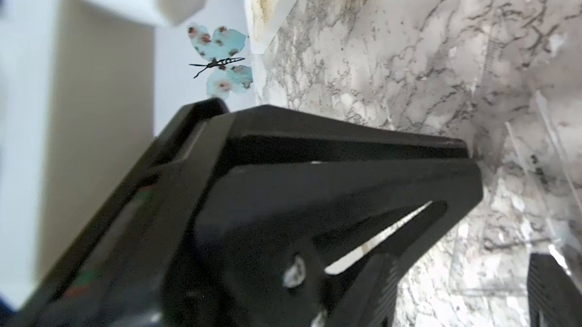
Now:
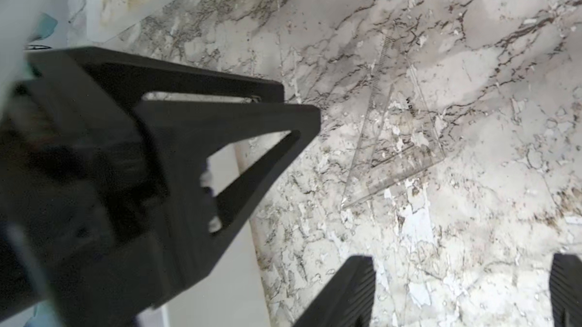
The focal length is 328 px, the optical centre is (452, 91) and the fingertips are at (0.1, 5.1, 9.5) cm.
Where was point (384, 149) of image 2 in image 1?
[502, 228]
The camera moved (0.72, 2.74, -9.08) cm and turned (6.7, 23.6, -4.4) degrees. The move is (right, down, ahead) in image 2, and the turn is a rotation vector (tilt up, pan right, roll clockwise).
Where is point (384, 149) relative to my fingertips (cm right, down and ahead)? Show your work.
Same point in image 1: (502, 228)
Lens distortion: small
Without the rotation = (502, 228) rotated by (-6.7, -23.6, 4.4) degrees = (350, 279)
Shift in y = 279 - 149 = 130 px
Pixels from centre = 279 - 91 = 188 px
Depth = (focal length · move down - pixels from centre · move ahead) / shift = (328 · 2.74 - 188 · (-9.08)) / 130 = (898.72 - (-1707.04)) / 130 = 2605.76 / 130 = 20.0 cm
Right of the camera ≈ -4.2 cm
Down from the camera ≈ 3.3 cm
From the fingertips = (right, down, depth) - fingertips = (-4.2, 3.3, 20.0) - (0.1, 5.1, 9.5) = (-4.3, -1.8, 10.5) cm
If I closed now, would that point be between the fingertips? no
